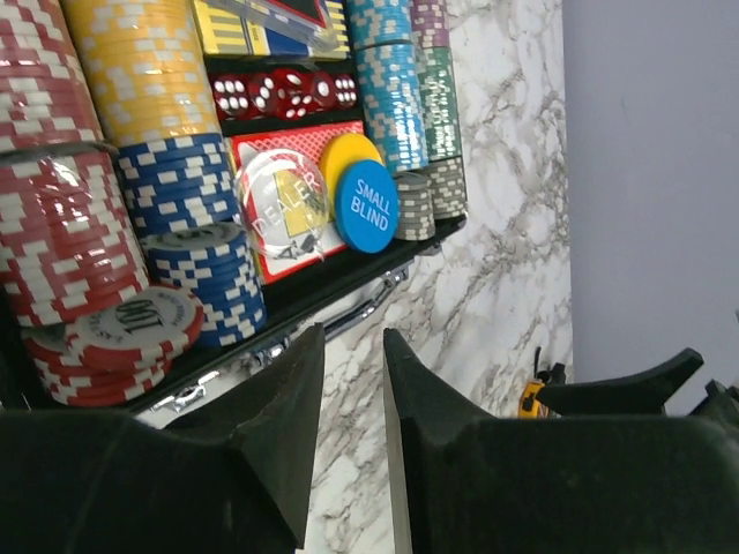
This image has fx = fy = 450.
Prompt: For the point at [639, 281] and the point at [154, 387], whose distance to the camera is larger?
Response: The point at [639, 281].

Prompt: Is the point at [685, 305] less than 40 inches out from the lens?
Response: Yes.

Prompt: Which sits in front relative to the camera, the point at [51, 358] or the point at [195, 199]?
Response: The point at [51, 358].

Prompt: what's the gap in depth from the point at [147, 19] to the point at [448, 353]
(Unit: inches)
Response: Approximately 10.7 inches.

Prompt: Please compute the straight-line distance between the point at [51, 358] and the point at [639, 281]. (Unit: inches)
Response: Approximately 29.8 inches.

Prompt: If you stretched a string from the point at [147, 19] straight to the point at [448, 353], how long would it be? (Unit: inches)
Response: Approximately 13.4 inches.

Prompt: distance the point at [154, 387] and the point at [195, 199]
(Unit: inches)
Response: Approximately 2.6 inches.

